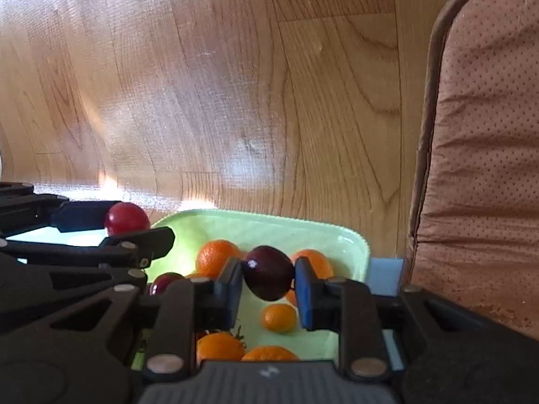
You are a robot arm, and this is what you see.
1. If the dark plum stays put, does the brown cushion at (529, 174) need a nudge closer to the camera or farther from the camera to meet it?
closer
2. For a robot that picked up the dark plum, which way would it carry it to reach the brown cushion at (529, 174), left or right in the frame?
right
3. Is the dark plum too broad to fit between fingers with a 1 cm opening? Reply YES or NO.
YES
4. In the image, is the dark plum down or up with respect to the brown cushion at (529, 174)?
down
